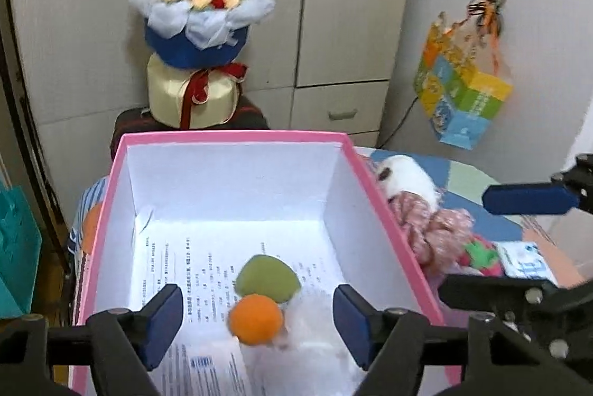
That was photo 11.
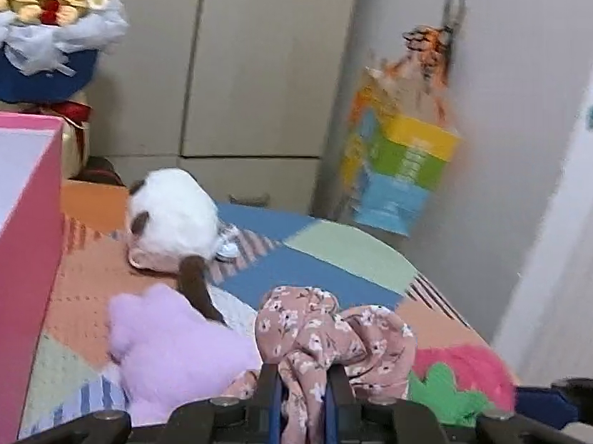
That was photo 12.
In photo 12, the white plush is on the left.
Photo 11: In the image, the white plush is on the right.
